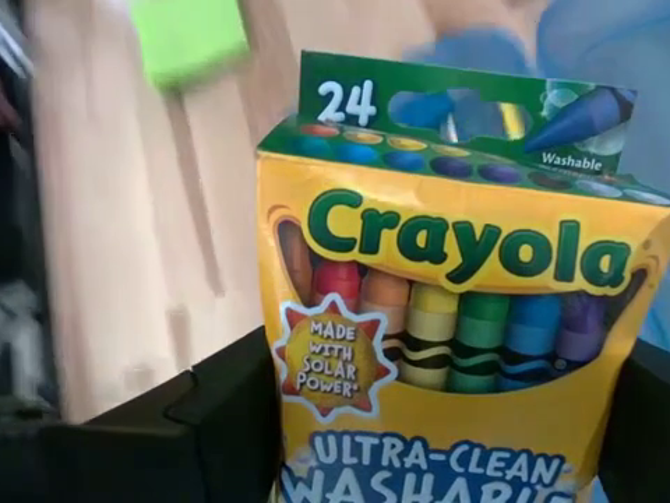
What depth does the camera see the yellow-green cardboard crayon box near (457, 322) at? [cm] Approximately 7.0 centimeters.
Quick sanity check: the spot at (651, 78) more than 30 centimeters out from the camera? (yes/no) no
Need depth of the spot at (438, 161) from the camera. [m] 0.073 meters.
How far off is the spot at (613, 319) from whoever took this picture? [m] 0.069 meters.
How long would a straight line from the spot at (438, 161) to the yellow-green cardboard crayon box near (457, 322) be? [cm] Just about 2.6 centimeters.
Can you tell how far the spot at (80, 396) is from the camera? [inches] Roughly 13.1 inches from the viewpoint.
